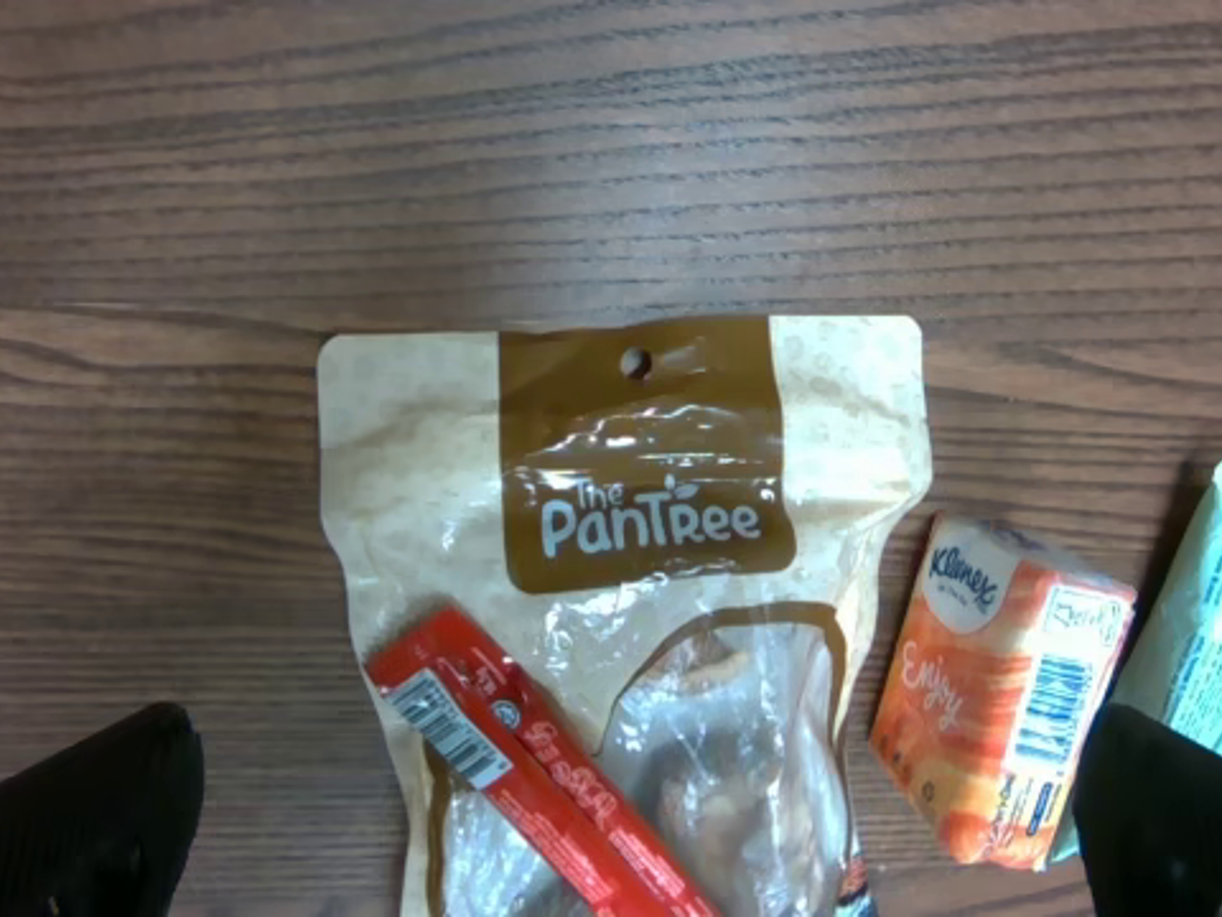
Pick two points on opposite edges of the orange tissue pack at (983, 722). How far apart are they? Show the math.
Physical size: about 7.8 cm
Endpoints: (944, 846), (1041, 543)
Apparent size = sqrt((1041 - 944)^2 + (846 - 543)^2) = 318 px
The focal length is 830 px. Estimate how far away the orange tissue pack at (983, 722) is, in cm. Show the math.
Depth = focal length * physical size / apparent size = 830 * 7.8 / 318 = 20.4 cm
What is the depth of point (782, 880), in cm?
22.0
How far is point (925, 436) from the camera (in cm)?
22.3
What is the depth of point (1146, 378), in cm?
23.5
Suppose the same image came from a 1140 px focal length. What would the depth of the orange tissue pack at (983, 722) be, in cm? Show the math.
Depth = focal length * physical size / apparent size = 1140 * 7.8 / 318 = 28.0 cm
